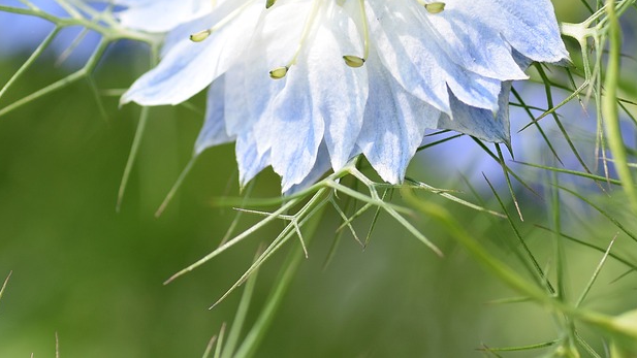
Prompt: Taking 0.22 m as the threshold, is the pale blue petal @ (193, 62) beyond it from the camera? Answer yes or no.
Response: no

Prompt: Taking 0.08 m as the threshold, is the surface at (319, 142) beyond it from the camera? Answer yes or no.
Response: yes

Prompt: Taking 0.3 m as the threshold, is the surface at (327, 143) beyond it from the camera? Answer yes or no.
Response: no

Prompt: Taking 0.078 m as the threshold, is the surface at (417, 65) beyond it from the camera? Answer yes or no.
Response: yes

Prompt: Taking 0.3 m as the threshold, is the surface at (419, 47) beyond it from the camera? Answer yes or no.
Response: no

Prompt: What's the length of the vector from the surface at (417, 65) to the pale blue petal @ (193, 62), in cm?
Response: 2.0 cm

